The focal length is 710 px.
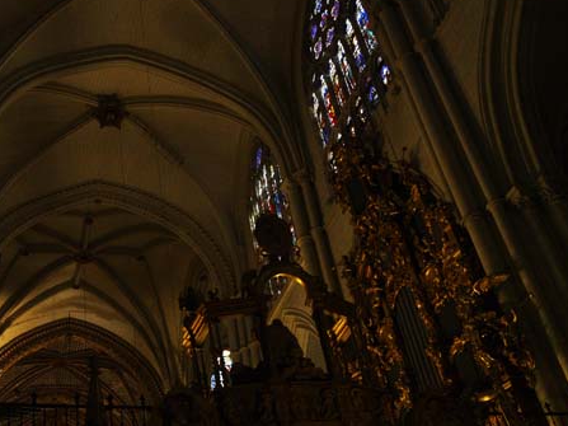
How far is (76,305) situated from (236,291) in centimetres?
992

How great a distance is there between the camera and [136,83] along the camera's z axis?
19.2 metres

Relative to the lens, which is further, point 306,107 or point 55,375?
point 55,375

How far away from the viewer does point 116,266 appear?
1021 inches

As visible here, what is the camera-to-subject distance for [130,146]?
21046 millimetres

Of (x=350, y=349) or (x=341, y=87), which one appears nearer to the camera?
(x=350, y=349)

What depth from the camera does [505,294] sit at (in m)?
10.3

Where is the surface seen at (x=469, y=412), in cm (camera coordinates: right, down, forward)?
(176, 195, 737)

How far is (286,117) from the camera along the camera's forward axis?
57.8ft

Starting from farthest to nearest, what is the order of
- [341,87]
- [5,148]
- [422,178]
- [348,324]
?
1. [5,148]
2. [341,87]
3. [422,178]
4. [348,324]

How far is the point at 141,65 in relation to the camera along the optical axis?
1807cm

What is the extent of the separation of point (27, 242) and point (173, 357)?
6.66 m

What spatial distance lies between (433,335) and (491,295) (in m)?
1.24

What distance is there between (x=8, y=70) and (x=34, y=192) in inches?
227

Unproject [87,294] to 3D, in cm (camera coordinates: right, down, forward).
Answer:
(-762, 317, 2673)

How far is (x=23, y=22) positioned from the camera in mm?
15630

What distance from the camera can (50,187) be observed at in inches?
833

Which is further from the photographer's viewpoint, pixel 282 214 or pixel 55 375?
pixel 55 375

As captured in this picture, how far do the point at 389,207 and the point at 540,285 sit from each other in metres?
2.26

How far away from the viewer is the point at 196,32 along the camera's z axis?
1786 centimetres

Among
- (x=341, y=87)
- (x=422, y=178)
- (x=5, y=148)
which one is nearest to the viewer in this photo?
(x=422, y=178)

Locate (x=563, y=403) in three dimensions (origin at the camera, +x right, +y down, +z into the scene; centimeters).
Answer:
(329, 231, 936)

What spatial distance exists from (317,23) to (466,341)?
32.7 feet
